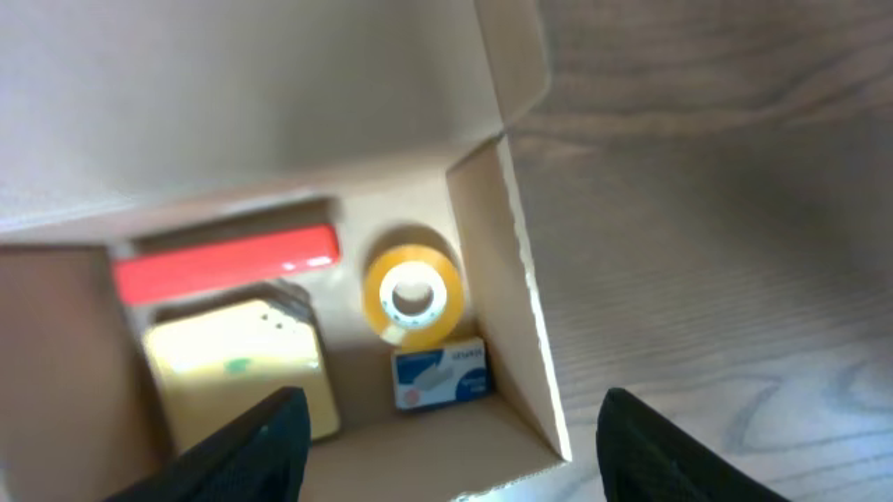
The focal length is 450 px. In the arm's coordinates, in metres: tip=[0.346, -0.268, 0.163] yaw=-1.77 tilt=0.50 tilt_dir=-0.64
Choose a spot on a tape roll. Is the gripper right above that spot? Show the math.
Tape roll: pixel (410, 264)
Spot straight below the gripper: (383, 310)
Error right in the image ≈ 0.014 m
Error up in the image ≈ 0.025 m
Image right, in the arm's axes = (cos(yaw), sin(yaw)) = (cos(-1.77), sin(-1.77)) = (-0.198, -0.980)
Image up, in the arm's axes = (-sin(yaw), cos(yaw)) = (0.980, -0.198)
Move = error right × image right + error up × image up = 0.014 × (-0.198, -0.980) + 0.025 × (0.980, -0.198) = (0.022, -0.019) m
New position = tip + move = (0.346, -0.268) + (0.022, -0.019) = (0.368, -0.287) m
Length of the move = √(0.022² + (-0.019)²) = 0.029 m
Lined up (within 0.02 m)? 0.029 ≥ 0.02, so no
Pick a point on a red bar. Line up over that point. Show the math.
Red bar: pixel (156, 278)
Spot straight below the gripper: (383, 310)
Error right in the image ≈ -0.106 m
Error up in the image ≈ 0.019 m
Image right, in the arm's axes = (cos(yaw), sin(yaw)) = (cos(-1.77), sin(-1.77)) = (-0.198, -0.980)
Image up, in the arm's axes = (-sin(yaw), cos(yaw)) = (0.980, -0.198)
Move = error right × image right + error up × image up = -0.106 × (-0.198, -0.980) + 0.019 × (0.980, -0.198) = (0.040, 0.100) m
New position = tip + move = (0.346, -0.268) + (0.040, 0.100) = (0.386, -0.168) m
Length of the move = √(0.040² + 0.100²) = 0.108 m
Lined up before the move (within 0.02 m)? 0.108 ≥ 0.02, so no
